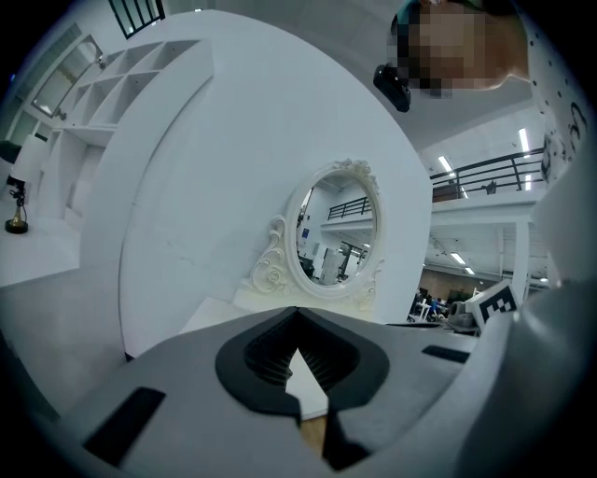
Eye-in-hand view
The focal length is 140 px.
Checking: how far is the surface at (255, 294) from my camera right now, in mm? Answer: About 529 millimeters from the camera.
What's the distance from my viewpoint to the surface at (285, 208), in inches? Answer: I'd estimate 23 inches.
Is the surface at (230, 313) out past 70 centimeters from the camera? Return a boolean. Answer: false
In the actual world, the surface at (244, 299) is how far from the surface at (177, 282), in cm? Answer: Close to 34 centimeters.
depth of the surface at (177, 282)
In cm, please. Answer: It's roughly 49 centimeters from the lens.
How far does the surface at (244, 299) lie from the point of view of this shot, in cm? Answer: Around 46 centimeters.
